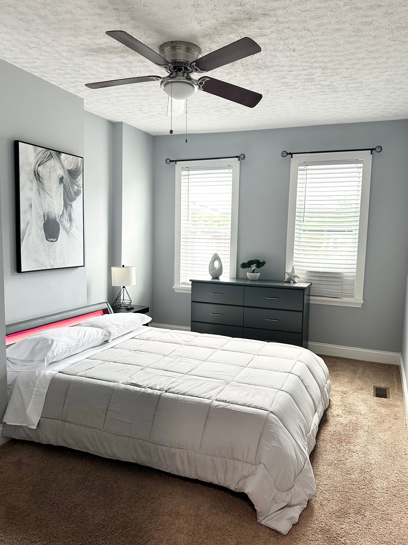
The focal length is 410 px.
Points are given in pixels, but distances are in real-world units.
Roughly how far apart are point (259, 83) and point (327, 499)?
3128 mm

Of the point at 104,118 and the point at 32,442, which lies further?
the point at 104,118

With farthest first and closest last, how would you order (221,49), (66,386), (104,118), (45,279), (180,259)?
(180,259) > (104,118) > (45,279) > (66,386) > (221,49)

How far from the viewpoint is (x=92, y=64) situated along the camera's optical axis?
3174mm

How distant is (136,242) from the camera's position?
534cm

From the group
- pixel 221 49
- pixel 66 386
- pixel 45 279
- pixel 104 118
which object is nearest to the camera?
pixel 221 49

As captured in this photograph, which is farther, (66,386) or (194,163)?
(194,163)

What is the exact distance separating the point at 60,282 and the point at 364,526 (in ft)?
10.1

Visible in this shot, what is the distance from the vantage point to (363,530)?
2027 mm

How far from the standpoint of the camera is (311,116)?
4400mm

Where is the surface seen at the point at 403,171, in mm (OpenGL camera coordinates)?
(2170, 1099, -4404)

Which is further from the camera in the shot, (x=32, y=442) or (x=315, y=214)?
(x=315, y=214)

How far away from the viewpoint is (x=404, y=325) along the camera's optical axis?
431cm

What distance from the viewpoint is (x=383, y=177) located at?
14.7 feet

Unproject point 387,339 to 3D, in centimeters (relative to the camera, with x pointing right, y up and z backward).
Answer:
(210, -77, -461)

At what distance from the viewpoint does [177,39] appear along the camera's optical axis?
2.71 m

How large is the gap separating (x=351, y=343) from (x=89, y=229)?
330 centimetres

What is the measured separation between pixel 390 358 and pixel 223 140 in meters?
3.33

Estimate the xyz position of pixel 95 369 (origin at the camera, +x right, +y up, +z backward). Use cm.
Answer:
(-77, -69, -289)

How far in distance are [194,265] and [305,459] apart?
3.55 metres

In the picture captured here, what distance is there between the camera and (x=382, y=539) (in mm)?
1967

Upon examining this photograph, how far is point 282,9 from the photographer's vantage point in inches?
90.8

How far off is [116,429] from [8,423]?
828 mm
